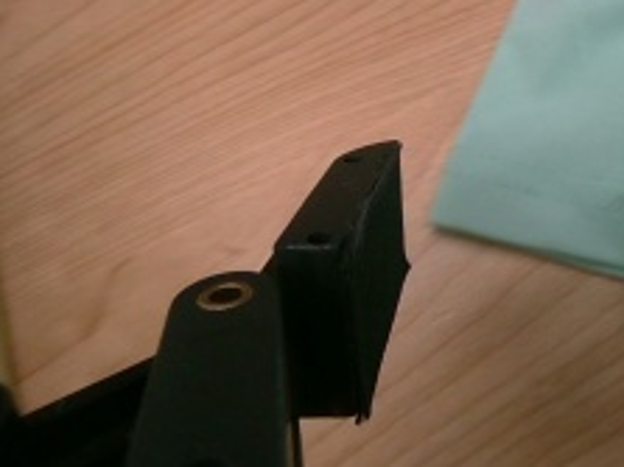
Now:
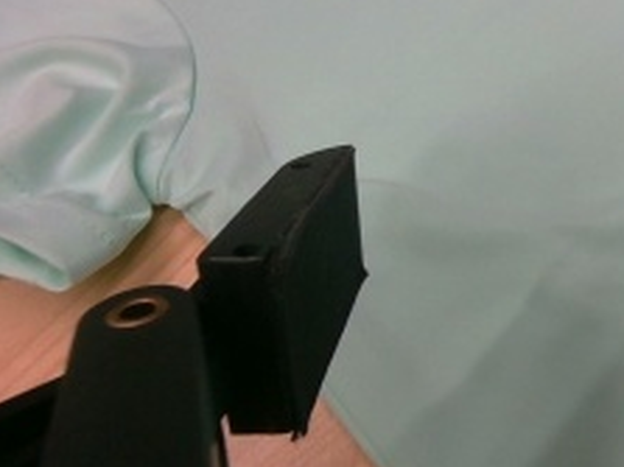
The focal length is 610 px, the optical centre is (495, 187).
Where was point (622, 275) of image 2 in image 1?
out of view
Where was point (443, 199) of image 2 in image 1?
out of view
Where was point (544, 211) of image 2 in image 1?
out of view
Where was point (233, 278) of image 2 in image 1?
on the gripper
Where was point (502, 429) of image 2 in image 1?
out of view
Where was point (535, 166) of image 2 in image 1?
out of view
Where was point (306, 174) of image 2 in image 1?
on the gripper
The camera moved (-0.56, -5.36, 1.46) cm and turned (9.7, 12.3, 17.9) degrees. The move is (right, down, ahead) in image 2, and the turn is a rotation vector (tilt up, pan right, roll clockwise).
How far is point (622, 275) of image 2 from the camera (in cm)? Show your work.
Match in image 1: out of view, so can't triangulate
Depth ≈ 14.4 cm
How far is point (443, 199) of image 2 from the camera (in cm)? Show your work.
Match in image 1: out of view, so can't triangulate
Depth ≈ 15.7 cm
